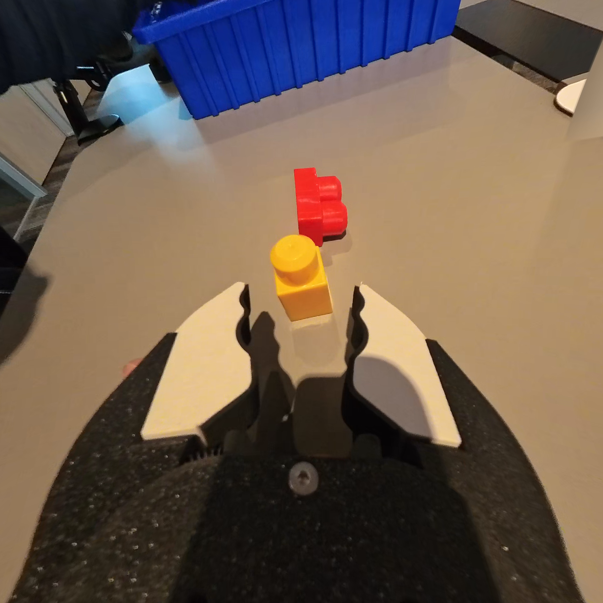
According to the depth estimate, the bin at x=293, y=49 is 326 mm from the camera.
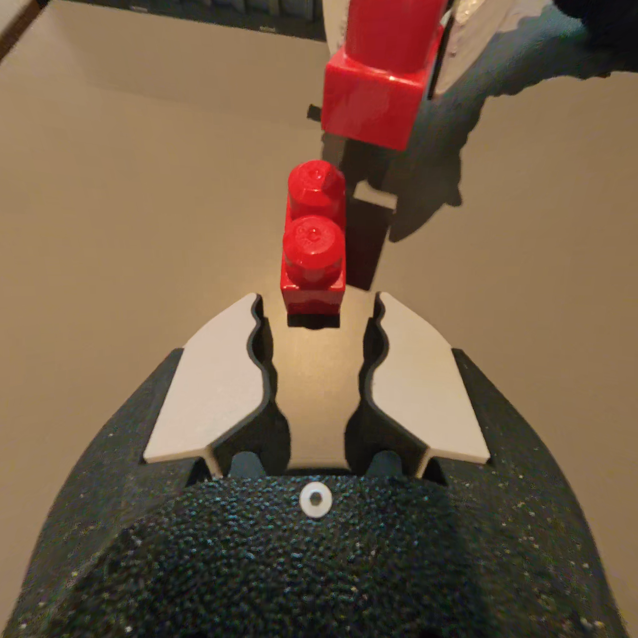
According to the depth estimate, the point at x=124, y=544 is 44 mm from the camera.
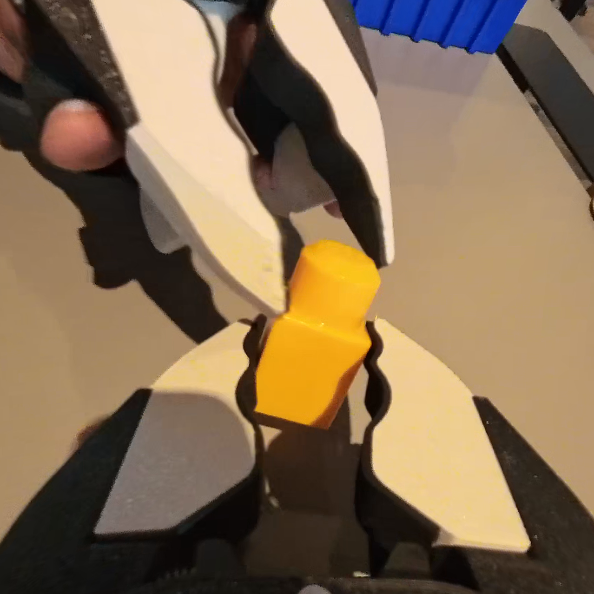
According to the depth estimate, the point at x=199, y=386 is 93 mm from the camera.
